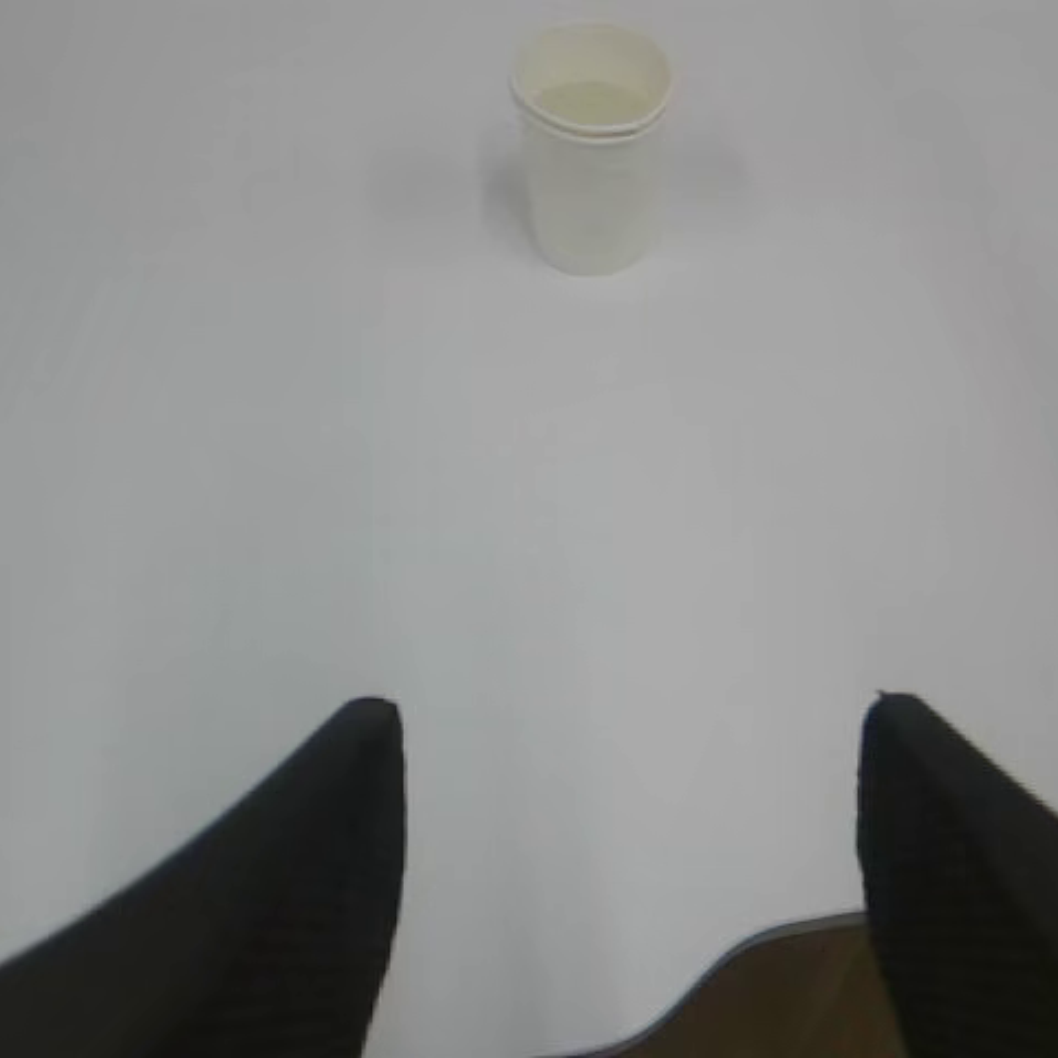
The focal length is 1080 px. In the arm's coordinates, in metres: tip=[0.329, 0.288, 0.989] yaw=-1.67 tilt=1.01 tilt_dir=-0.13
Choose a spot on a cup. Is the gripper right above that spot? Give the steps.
Cup: at (591, 87)
Spot straight below the gripper: below the picture
Offset right in the picture ~ -0.007 m
Offset up in the picture ~ 0.390 m
Picture right, in the arm's axes = (cos(yaw), sin(yaw)) = (cos(-1.67), sin(-1.67)) = (-0.099, -0.995)
Picture up, in the arm's axes = (-sin(yaw), cos(yaw)) = (0.995, -0.099)
Move = offset right * picture right + offset up * picture up = -0.007 * (-0.099, -0.995) + 0.390 * (0.995, -0.099) = (0.389, -0.032) m
New position = tip + move = (0.329, 0.288) + (0.389, -0.032) = (0.718, 0.256) m
Distance to move = sqrt(0.389**2 + (-0.032)**2) = 0.390 m
Lined up (within 0.02 m)? 0.390 >= 0.02, so no
